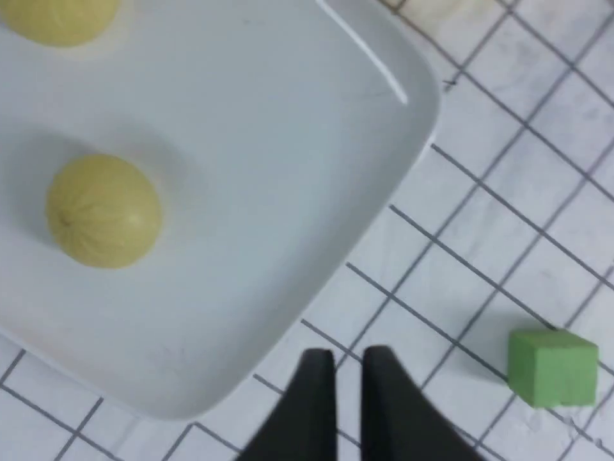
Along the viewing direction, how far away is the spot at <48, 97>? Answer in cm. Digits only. 29.5
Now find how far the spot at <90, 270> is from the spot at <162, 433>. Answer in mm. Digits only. 99
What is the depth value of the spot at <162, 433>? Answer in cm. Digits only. 32.3
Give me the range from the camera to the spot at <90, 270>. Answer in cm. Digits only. 30.4
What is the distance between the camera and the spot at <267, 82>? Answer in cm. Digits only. 30.1
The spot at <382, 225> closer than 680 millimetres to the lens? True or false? true
